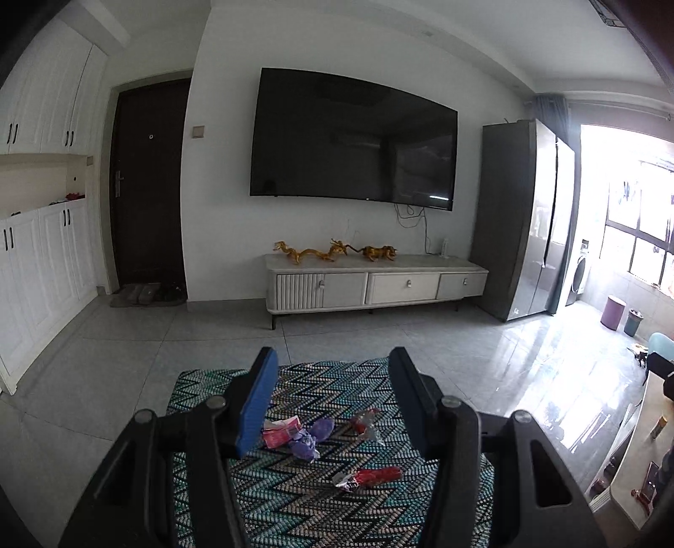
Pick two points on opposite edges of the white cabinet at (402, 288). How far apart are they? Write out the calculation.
True size ~ 21.9 cm
Edge pixels: (402, 272), (403, 302)
Apparent size = sqrt((403 - 402)**2 + (302 - 272)**2) = 30 px
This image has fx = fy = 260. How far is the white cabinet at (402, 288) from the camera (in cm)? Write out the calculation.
Depth = focal length * true size / apparent size = 260 * 21.9 / 30 = 189.8 cm
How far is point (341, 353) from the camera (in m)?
1.448
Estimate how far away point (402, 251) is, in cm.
203.9
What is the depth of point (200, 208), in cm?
150.2
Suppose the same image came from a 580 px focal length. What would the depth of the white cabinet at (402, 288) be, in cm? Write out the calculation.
Depth = focal length * true size / apparent size = 580 * 21.9 / 30 = 423.4 cm
